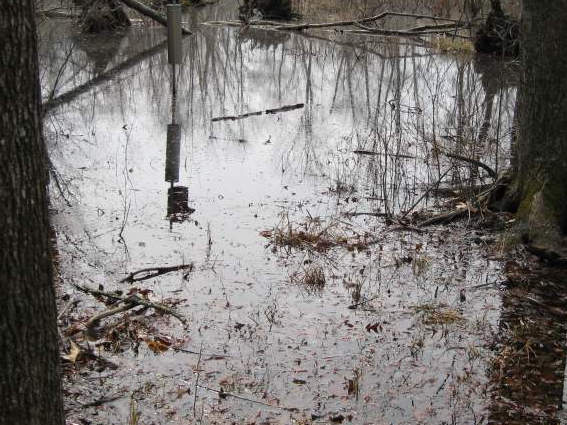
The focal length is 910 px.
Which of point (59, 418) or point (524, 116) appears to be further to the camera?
point (524, 116)

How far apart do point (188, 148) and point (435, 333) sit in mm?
5889

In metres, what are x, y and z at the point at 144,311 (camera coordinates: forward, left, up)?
(5.77, 0.87, -0.62)

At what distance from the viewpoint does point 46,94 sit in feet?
45.9

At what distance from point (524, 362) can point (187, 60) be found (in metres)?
13.9

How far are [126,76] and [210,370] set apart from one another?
1193cm

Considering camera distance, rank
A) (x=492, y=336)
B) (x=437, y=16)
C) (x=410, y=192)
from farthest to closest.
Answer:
(x=437, y=16) > (x=410, y=192) > (x=492, y=336)

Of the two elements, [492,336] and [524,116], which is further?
[524,116]

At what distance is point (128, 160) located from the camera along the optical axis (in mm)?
10183

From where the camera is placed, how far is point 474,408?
4.56 m

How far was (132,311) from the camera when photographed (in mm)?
5741

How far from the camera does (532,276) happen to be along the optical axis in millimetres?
6452

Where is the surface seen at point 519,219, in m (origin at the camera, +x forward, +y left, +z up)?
(7.13, -1.87, -0.06)

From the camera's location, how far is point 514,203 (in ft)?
24.6

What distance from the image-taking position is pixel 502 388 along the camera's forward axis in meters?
4.80

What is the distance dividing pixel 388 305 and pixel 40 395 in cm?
369

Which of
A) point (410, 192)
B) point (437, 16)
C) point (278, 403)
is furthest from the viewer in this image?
point (437, 16)

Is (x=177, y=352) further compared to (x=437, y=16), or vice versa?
(x=437, y=16)

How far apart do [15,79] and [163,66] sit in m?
15.2

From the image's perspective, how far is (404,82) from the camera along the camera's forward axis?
51.8 feet

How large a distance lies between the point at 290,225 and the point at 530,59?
7.59ft

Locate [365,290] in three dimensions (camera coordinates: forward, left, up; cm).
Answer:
(629, -57, -54)

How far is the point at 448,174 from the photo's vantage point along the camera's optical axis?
9.08 meters
